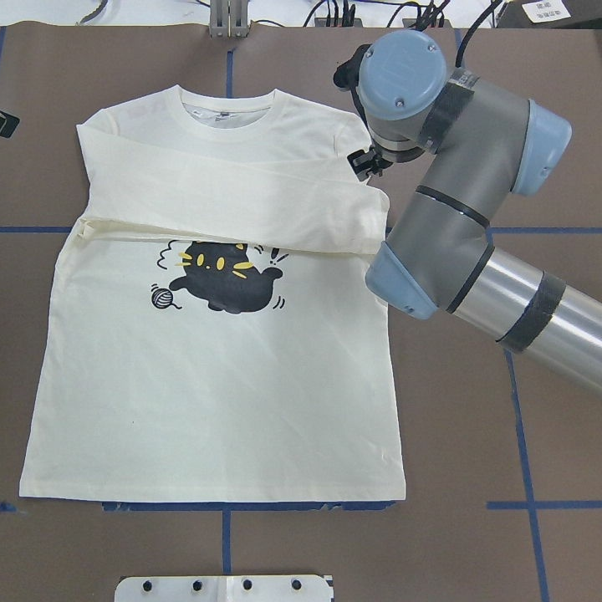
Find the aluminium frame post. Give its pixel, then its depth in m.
(228, 18), 0.991 m
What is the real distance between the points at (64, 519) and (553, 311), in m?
0.616
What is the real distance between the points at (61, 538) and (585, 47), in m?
1.155
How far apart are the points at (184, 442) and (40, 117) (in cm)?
58.9
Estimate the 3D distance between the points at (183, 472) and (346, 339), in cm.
29.2
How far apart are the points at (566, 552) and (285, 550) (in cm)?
35.6
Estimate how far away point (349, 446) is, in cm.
78.3
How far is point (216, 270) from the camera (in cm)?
87.1
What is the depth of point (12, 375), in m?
0.817
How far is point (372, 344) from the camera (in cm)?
83.2
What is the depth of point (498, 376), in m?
0.821
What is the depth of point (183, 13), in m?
1.194
